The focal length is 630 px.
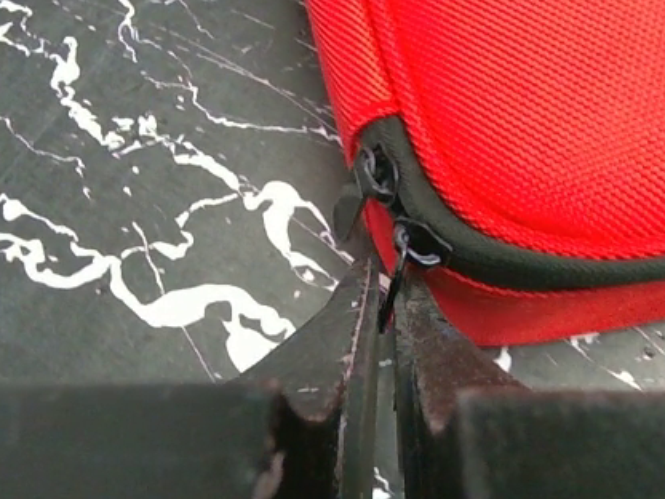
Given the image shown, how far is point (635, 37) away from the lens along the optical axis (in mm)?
132

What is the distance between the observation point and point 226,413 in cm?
3.5

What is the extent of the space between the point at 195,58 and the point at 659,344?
19.6cm

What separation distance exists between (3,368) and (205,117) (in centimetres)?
10.6

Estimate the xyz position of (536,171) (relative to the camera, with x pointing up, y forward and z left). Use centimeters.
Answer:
(1.6, 12.8, -4.3)

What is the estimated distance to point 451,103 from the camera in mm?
134

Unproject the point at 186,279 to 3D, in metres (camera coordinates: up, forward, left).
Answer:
(-0.009, 0.216, 0.048)

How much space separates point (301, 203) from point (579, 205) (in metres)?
0.113

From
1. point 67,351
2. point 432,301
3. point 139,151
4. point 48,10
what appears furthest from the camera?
point 48,10

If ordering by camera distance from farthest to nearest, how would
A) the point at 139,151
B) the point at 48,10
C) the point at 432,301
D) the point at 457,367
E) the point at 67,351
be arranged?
the point at 48,10
the point at 139,151
the point at 67,351
the point at 432,301
the point at 457,367

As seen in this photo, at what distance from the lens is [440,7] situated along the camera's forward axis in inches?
5.53

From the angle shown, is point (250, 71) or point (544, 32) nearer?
point (544, 32)

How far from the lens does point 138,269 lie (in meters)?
0.218

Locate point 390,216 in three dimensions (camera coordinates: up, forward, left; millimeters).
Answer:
(7, 136, -13)

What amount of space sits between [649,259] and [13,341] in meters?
0.191

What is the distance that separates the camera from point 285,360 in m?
0.093

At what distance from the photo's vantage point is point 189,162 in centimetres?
22.9

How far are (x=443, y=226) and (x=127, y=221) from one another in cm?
13.5

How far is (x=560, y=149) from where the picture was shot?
12.9 cm

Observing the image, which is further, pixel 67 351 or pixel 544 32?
pixel 67 351

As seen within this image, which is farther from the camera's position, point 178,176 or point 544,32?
point 178,176

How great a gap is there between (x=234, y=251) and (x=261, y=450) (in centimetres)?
18.2

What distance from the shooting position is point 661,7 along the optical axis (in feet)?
0.436
